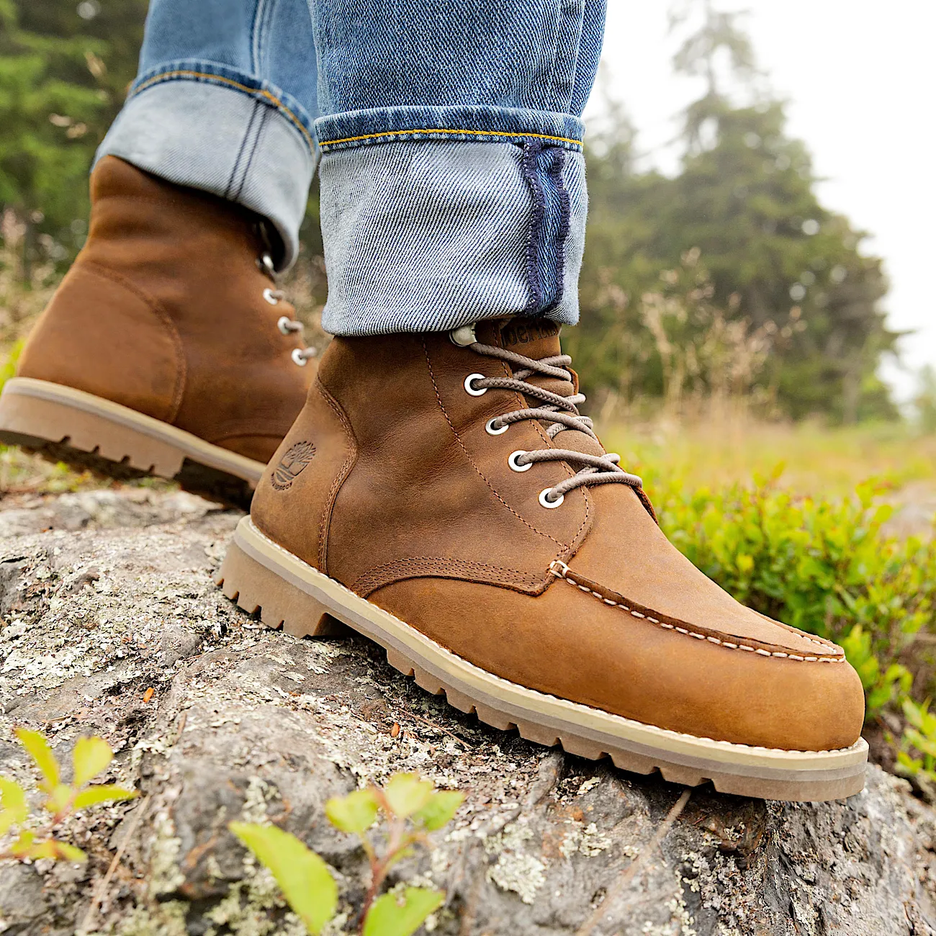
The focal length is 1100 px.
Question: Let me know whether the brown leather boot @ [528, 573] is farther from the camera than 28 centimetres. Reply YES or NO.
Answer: YES

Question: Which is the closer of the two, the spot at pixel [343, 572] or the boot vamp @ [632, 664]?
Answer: The boot vamp @ [632, 664], I think.

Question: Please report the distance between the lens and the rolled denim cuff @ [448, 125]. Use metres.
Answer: Looks like 0.493 metres.

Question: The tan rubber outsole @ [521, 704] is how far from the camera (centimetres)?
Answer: 49.5 centimetres or so.

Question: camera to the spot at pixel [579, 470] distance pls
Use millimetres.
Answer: Maybe 531 millimetres.

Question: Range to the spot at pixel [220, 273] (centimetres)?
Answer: Roughly 69.6 centimetres from the viewpoint.

